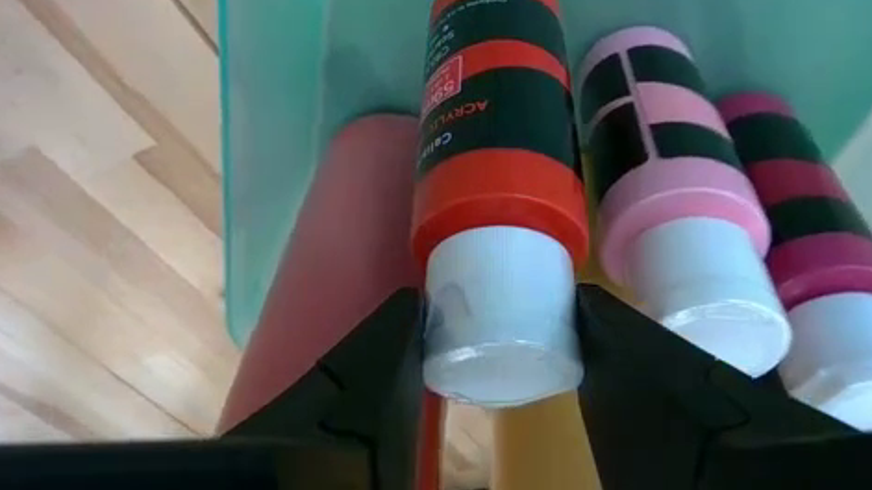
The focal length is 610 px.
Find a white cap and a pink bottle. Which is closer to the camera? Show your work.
White cap: at (502, 361), depth ≈ 9.0 cm
Pink bottle: at (680, 220), depth ≈ 12.0 cm
Comparison: 9.0 < 12.0
Closer: white cap
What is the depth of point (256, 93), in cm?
19.8
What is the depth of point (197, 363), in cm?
30.5
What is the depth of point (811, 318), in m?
0.12
